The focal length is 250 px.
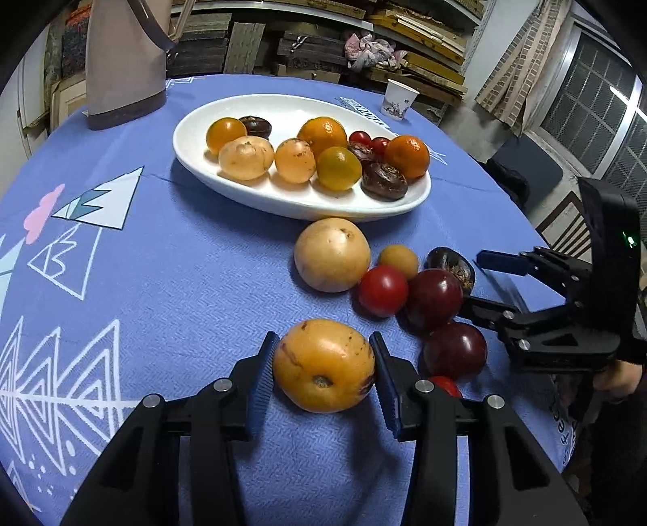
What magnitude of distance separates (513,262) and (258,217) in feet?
0.734

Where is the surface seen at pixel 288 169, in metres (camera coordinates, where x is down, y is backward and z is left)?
(-0.081, -0.176, 0.027)

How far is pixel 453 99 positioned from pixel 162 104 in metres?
1.705

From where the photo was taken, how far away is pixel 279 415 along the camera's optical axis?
10.6 centimetres

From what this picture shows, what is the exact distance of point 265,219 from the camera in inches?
7.04

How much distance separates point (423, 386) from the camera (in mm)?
75

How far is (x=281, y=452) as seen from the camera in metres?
0.095

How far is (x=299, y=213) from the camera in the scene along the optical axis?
148 mm

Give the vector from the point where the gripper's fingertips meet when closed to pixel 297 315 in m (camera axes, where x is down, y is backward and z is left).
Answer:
(-0.012, -0.010, 0.015)

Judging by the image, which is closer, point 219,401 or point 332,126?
point 219,401

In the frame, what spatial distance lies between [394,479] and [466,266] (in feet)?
0.520

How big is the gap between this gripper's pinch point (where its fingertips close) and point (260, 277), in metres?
0.054

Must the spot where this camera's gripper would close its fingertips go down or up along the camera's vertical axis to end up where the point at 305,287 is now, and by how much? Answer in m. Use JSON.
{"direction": "up", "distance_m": 0.028}

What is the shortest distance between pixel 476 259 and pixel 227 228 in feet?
0.761

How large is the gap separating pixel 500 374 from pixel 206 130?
1.155ft

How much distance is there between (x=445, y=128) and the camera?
1.443 meters

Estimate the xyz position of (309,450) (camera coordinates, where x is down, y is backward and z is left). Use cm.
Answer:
(8.4, -9.9, 0.7)

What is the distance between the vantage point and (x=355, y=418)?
11.3cm

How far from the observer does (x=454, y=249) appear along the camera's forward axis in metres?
0.220

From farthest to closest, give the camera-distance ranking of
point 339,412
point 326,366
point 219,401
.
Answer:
1. point 339,412
2. point 326,366
3. point 219,401

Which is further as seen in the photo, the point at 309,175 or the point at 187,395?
the point at 309,175

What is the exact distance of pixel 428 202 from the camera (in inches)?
10.11

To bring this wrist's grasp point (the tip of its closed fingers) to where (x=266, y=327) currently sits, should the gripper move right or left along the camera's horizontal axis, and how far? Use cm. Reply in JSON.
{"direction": "left", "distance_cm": 3.1}

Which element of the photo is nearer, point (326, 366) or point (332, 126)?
point (326, 366)

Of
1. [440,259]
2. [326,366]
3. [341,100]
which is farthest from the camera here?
[341,100]

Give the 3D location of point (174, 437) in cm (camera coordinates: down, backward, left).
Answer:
(5.5, -6.0, 5.0)

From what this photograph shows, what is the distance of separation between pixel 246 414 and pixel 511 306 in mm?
159
